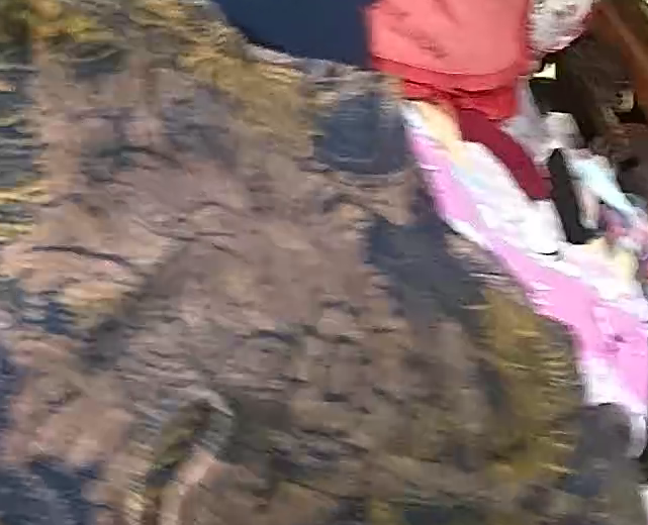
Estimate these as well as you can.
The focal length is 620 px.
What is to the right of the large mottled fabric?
Pink and white fabric lies to the right of it.
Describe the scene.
A blurry close view shows a large piece of mottled brown, dark blue and mustard fabric filling most of the frame. Other fabrics in red, pink, white and navy lie along the top and right. The right side is brightly lit, with some dark areas in the upper corner.
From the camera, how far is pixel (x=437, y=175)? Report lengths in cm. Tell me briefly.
In this image, the depth of pixel (x=437, y=175) is roughly 38.3 centimeters.
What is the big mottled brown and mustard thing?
A piece of patterned fabric
